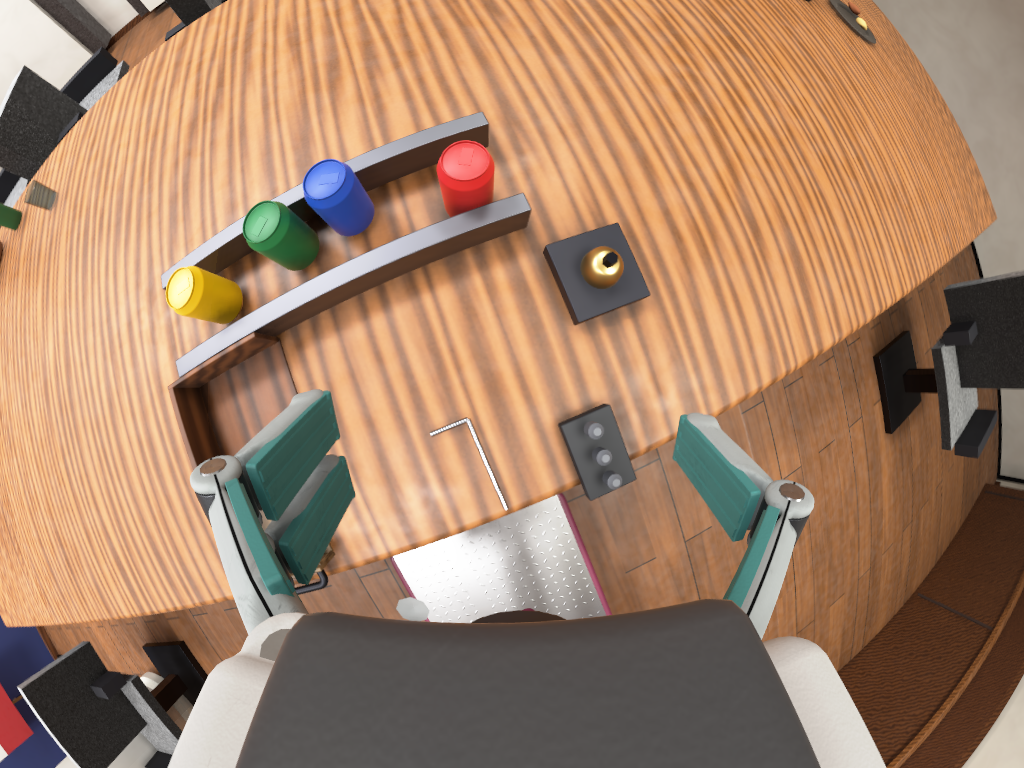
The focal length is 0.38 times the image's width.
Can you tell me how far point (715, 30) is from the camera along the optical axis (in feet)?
1.73

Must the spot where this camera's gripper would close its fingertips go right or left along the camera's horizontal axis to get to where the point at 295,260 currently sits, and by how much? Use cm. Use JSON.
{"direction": "left", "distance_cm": 28.2}

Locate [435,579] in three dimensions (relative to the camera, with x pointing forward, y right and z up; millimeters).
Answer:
(1001, -219, -561)

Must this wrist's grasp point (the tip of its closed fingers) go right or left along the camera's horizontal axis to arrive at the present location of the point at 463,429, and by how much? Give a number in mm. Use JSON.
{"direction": "left", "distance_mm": 62}

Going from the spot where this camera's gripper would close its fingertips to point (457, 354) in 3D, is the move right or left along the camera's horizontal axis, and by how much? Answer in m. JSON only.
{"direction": "left", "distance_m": 0.070}

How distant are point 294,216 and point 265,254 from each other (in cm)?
5.8

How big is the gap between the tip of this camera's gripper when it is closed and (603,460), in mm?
350

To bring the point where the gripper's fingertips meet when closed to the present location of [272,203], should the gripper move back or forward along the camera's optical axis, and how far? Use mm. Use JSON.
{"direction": "forward", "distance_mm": 230}

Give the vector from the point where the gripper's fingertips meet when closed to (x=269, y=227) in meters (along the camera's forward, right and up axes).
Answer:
(0.230, -0.279, 0.201)

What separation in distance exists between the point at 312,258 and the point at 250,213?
0.12m

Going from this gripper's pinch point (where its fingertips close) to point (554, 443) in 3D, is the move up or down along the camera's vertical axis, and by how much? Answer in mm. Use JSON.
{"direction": "down", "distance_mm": 58}

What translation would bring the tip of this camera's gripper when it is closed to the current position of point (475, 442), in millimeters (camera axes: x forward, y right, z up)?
(360, -46, -54)

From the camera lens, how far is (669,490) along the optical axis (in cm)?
129.2

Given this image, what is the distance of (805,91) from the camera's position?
0.54 m

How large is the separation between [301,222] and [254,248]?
72mm

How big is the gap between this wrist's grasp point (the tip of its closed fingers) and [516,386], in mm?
370

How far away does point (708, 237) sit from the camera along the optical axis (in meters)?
0.52

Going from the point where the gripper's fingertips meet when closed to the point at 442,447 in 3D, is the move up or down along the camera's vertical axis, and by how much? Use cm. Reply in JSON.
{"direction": "down", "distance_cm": 6.2}

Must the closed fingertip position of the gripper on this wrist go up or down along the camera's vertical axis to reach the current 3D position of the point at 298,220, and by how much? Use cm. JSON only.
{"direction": "up", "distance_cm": 22.4}

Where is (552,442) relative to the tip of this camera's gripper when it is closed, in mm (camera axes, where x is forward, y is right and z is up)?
(373, 54, -56)
